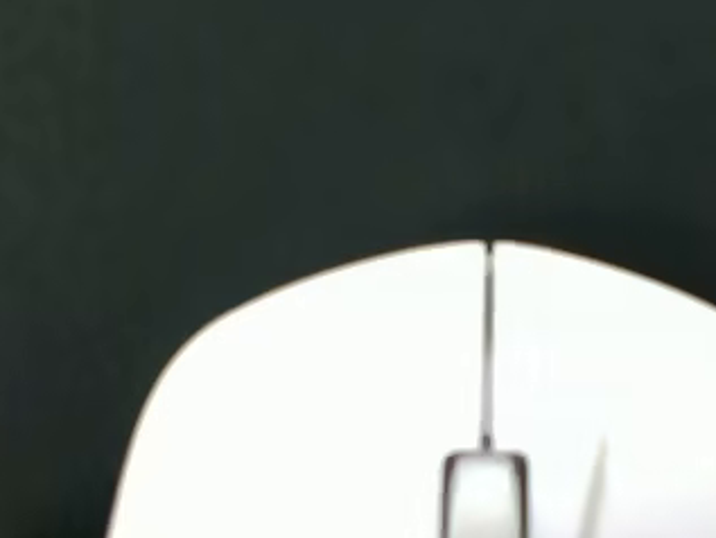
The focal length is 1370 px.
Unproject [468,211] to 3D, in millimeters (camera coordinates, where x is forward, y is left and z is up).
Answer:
(118, -10, 5)

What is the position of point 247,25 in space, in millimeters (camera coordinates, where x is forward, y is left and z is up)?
(116, 9, 20)

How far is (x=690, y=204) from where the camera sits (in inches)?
4.63

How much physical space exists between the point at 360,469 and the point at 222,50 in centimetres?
3.8

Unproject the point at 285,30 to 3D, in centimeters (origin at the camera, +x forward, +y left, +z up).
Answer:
(11.6, 0.6, 2.0)

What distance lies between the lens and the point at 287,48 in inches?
4.57

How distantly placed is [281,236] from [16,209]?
22 millimetres

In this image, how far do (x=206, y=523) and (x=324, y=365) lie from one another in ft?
0.048

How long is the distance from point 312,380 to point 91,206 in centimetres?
2.8

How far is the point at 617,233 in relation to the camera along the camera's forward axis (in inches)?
4.65

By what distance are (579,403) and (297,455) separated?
2.1 centimetres

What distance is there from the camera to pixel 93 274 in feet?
0.392

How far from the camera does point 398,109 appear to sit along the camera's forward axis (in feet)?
0.383

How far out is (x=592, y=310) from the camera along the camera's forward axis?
0.105 meters

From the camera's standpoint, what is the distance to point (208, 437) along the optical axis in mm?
104

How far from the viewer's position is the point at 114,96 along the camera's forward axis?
117mm

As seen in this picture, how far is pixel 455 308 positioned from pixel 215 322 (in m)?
0.019

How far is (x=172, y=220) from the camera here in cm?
11.9
